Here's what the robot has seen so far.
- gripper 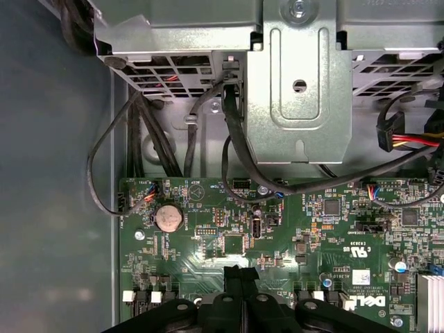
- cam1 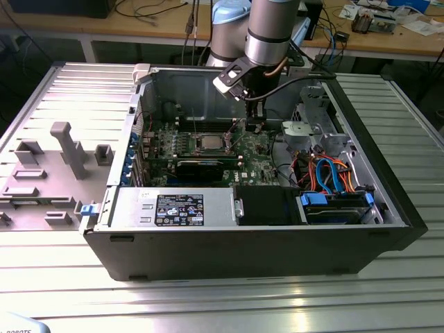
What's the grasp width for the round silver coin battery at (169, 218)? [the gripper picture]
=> 21 mm
